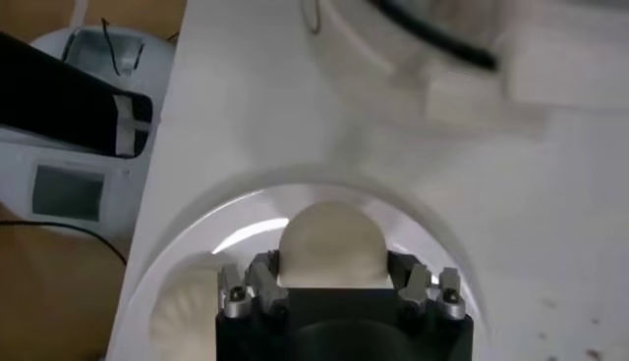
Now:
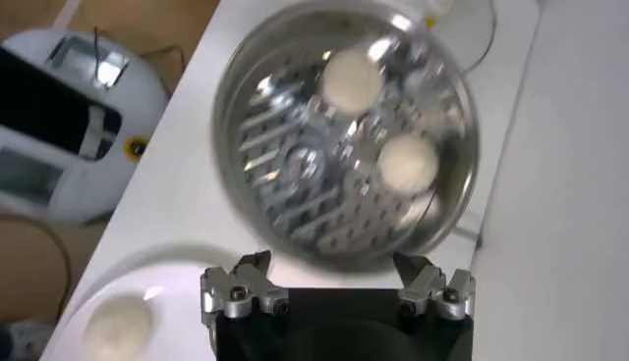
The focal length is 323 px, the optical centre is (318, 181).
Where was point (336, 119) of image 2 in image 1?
out of view
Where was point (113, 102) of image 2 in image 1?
[138, 87]
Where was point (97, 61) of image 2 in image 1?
[112, 48]
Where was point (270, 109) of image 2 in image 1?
out of view
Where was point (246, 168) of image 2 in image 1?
out of view
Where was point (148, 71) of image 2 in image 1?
[168, 46]
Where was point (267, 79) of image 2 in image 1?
out of view
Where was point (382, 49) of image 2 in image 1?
out of view
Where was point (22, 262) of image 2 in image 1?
[93, 292]
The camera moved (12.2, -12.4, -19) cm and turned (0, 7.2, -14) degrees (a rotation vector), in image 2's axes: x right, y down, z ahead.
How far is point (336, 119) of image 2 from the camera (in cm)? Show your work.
Match in image 1: out of view, so can't triangulate
Depth ≈ 41.1 cm
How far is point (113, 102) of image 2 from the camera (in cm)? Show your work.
Match in image 1: (138, 87)
Lens distortion: small
With the camera's turn undone = (138, 87) rotated by (0, -7.2, 14) degrees = (112, 31)
Shift in y = 31 - 102 = -71 px
Pixels from centre = 31 - 181 = -150 px
Depth = (focal length · move down - pixels from centre · move ahead) / shift = (323 · (-12.4) - (-150) · (-19)) / (-71) = (-4005.2 - 2850) / (-71) = -6855.2 / (-71) = 96.6 cm
